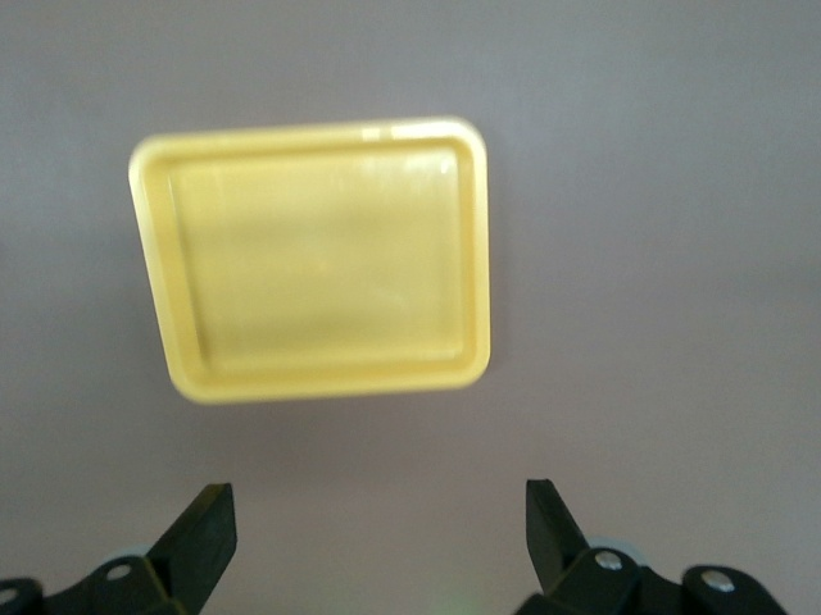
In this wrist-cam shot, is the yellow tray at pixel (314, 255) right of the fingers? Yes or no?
No
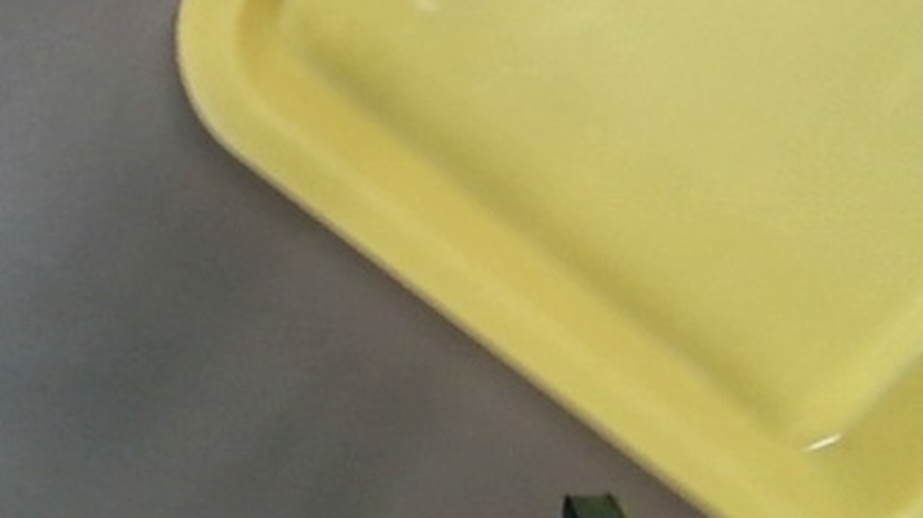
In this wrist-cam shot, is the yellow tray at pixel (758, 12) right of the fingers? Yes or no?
Yes
